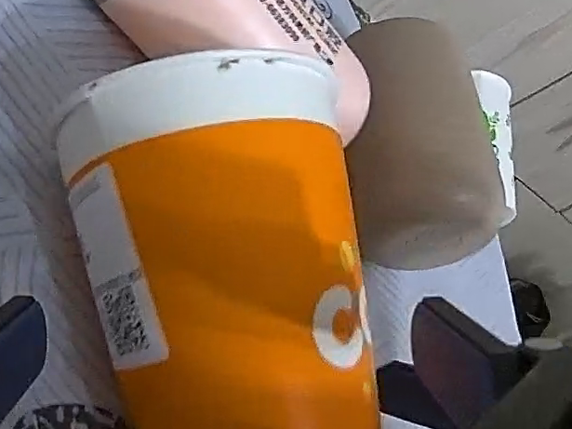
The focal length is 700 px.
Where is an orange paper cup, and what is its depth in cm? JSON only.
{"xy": [205, 178], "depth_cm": 16.0}
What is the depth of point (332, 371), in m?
0.16
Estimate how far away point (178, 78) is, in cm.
16.3
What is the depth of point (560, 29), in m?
0.77
